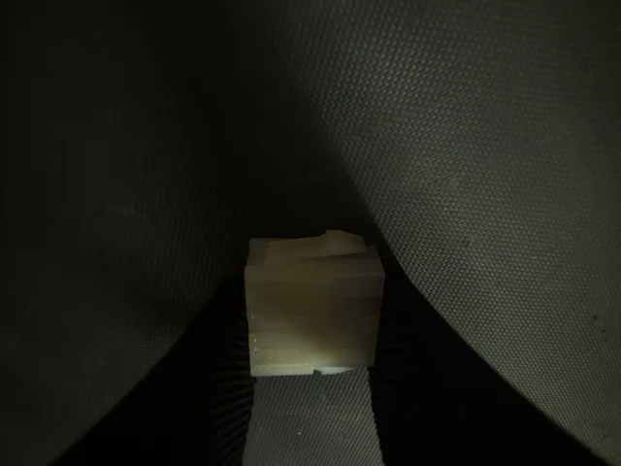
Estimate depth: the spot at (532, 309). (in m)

0.137 meters

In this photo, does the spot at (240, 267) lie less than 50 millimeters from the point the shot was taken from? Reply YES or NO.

NO

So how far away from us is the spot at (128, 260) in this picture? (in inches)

4.9 inches

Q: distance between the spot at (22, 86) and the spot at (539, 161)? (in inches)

3.9 inches

